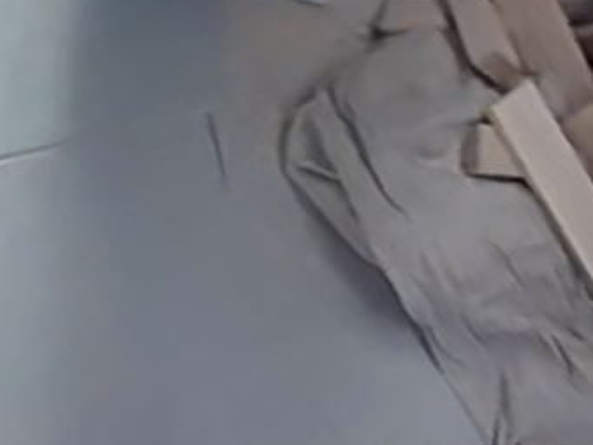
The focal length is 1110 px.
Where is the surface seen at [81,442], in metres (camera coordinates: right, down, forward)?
(-0.268, 0.274, 1.383)

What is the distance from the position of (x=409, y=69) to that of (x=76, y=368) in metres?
0.570

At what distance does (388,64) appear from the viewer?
4.739ft

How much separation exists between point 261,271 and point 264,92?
0.809ft

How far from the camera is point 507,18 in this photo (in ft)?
4.641

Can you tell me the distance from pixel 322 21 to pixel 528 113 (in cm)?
30.8

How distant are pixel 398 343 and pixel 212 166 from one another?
32.6 centimetres

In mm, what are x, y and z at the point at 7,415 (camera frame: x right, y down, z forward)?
(-358, 240, 1371)

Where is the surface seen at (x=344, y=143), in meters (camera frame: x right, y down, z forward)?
(0.057, -0.096, 1.351)

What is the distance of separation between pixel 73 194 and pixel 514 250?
56.0 cm

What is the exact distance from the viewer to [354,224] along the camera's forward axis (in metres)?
1.335

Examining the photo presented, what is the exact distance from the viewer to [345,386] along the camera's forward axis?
54.80 inches

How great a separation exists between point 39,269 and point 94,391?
0.169 metres

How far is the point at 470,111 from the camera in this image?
4.334ft

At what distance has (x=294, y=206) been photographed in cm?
142.9

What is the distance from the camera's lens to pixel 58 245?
1417 mm

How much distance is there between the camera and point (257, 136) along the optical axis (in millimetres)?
1442

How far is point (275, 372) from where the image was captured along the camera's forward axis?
1406 millimetres
